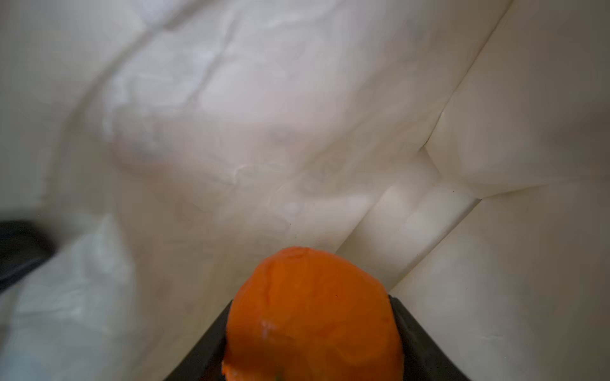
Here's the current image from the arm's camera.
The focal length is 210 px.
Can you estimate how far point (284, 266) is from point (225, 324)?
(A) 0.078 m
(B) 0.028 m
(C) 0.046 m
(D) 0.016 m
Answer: B
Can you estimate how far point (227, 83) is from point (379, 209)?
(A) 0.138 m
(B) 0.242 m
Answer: B
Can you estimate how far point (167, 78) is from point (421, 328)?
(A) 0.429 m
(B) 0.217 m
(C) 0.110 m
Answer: C
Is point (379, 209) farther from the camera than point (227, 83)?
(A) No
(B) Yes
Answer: B
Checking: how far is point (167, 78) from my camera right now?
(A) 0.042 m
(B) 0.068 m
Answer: B
